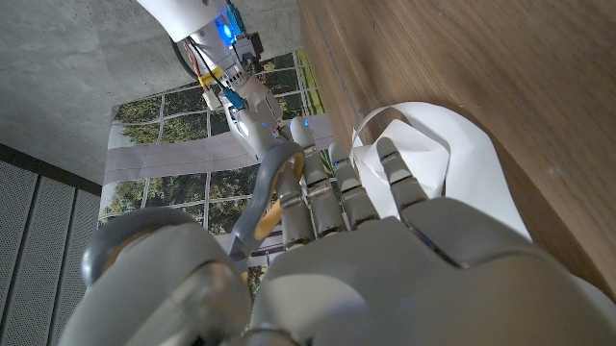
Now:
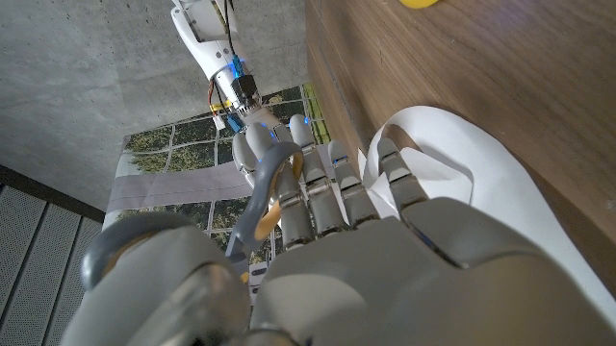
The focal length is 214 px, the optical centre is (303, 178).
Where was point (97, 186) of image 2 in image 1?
[89, 159]
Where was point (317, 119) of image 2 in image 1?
[310, 88]
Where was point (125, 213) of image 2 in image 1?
[122, 185]
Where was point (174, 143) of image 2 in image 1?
[165, 114]
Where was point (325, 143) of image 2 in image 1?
[319, 114]
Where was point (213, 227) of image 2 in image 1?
[210, 197]
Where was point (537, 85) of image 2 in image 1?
[507, 63]
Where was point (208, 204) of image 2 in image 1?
[204, 175]
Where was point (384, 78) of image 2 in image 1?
[376, 48]
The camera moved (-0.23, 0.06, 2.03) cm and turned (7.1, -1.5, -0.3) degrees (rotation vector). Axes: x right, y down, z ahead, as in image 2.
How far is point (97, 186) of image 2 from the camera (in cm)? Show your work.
Match in image 1: (89, 159)
Lens distortion: small
Without the rotation = (89, 159) rotated by (-7.1, 1.5, 0.3) degrees = (101, 185)
Disparity in x = 101 - 97 = 4 px, too small to triangulate
Estimated depth: about 130.1 cm
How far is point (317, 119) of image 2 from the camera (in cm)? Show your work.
Match in image 1: (310, 88)
Lens distortion: small, but non-square pixels can throw off triangulation
Estimated depth: about 92.2 cm
